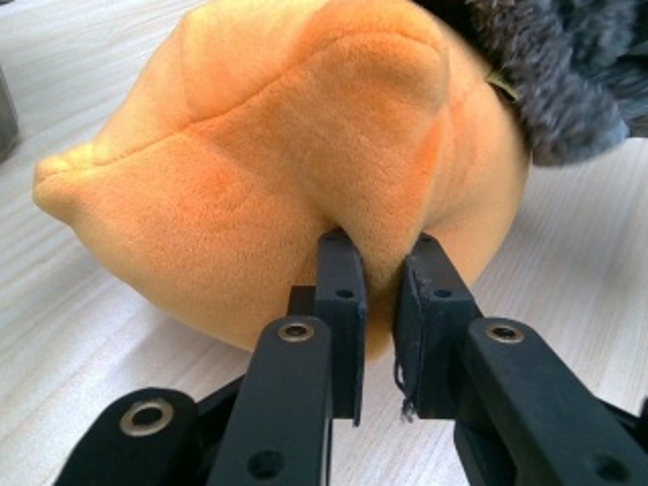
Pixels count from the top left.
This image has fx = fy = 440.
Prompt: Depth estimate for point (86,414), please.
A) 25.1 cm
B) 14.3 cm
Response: B

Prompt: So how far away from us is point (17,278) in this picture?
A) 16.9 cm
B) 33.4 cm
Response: A

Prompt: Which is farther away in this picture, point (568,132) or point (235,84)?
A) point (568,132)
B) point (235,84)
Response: A

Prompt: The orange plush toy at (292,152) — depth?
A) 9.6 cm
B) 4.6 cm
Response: A

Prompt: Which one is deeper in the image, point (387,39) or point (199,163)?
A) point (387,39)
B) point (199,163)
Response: B

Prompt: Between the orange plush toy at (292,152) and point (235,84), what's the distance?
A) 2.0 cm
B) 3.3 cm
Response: A

